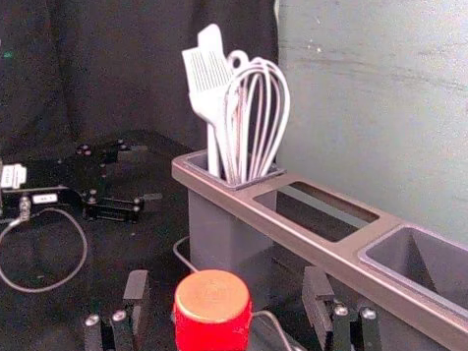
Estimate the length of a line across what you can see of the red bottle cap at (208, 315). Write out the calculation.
Real span ≈ 2.8 cm
Edge pixels: (175, 317), (251, 314)
Span in pixels = √((251 - 175)² + (317 - 314)²) = 76 px
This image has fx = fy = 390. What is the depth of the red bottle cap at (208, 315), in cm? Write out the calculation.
Depth = focal length × real span / span in pixels = 390 × 2.8 / 76 = 14.4 cm
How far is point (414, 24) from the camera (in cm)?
65.7
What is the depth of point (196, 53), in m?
0.270
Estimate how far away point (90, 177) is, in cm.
37.9
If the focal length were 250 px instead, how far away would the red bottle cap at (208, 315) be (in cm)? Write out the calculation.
Depth = focal length × real span / span in pixels = 250 × 2.8 / 76 = 9.2 cm
